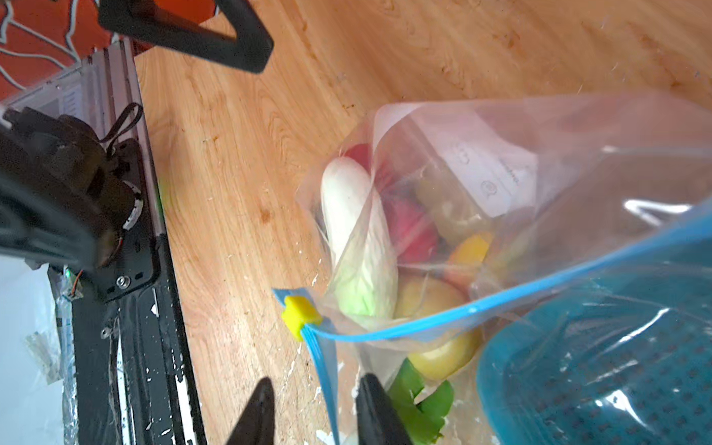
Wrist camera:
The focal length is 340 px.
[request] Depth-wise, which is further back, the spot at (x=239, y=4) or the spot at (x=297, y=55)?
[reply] the spot at (x=297, y=55)
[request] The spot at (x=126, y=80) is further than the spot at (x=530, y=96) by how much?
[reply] 3.4 in
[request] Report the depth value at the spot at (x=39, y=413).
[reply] 12.8 in
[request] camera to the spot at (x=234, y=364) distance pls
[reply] 12.8 in
